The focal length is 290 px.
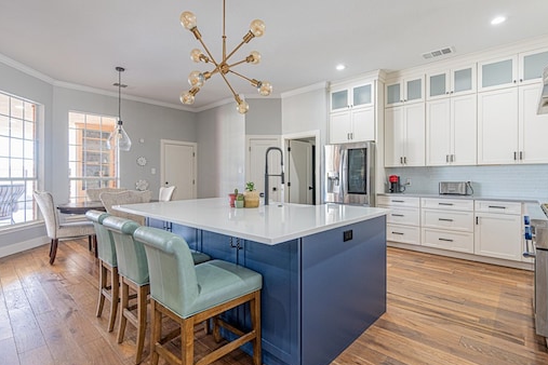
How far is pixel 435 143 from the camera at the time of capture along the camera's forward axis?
430 cm

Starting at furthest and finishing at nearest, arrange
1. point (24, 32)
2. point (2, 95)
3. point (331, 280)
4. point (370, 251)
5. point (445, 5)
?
point (2, 95), point (24, 32), point (445, 5), point (370, 251), point (331, 280)

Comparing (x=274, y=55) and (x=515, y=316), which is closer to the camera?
(x=515, y=316)

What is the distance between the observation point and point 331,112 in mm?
5169

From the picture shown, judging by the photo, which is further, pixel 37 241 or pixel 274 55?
pixel 37 241

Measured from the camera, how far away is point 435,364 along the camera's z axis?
6.05 ft

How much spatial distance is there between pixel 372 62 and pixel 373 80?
0.45 m

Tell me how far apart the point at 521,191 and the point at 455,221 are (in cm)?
93

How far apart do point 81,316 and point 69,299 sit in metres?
0.47

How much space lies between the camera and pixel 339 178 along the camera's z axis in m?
4.86

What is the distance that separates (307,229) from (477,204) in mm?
3298

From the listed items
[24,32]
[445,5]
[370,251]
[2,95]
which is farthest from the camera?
[2,95]

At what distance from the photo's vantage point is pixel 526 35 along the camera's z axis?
3416 millimetres

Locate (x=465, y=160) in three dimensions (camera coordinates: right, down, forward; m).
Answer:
(2.64, -0.31, 4.05)

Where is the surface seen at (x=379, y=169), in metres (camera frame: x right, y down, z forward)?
(1.67, -0.22, 4.64)

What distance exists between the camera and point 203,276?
1688mm

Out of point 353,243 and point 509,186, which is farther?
point 509,186

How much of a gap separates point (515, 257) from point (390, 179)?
184 centimetres

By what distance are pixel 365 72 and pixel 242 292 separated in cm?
416

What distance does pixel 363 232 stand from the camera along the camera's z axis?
7.23 ft

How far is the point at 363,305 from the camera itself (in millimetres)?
2218

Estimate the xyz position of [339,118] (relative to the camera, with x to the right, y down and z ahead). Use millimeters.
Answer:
(1138, -1113, 5053)

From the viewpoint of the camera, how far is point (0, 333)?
2.22 meters
